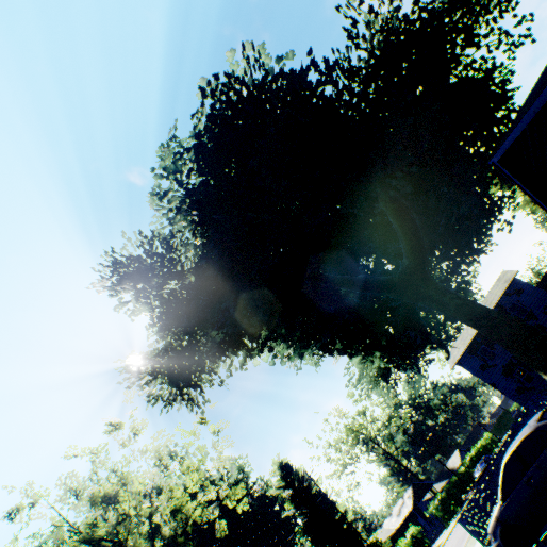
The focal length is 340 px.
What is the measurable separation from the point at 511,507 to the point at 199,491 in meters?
52.7

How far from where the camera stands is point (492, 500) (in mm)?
15818

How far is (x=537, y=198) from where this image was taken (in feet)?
41.9

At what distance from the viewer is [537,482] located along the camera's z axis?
7.53 meters

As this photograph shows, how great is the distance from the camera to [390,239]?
21903 mm

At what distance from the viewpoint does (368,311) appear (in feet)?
78.9

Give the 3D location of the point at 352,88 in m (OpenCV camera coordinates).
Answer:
(4.25, -9.70, 18.63)

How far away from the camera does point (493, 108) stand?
59.6 feet

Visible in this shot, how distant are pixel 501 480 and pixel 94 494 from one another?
2540 centimetres

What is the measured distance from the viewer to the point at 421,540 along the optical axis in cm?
3294

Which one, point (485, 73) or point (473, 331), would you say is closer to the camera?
point (485, 73)

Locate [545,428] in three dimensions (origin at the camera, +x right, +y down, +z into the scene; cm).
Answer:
(658, 375, 765)

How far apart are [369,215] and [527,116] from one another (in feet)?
54.8

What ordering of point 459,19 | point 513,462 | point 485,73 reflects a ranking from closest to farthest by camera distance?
point 513,462
point 459,19
point 485,73

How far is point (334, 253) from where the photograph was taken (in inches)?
952

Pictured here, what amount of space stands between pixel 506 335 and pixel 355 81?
15.7 meters

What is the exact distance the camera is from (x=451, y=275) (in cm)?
2686

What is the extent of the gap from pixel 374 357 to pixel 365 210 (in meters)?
11.0

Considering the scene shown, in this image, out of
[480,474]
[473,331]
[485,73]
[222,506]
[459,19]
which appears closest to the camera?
[459,19]

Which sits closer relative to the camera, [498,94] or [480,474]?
[498,94]

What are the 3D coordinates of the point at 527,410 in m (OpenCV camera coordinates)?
(19.56, 10.56, 24.53)

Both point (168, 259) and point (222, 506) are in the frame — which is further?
point (222, 506)

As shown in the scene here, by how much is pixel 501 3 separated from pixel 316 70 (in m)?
8.84
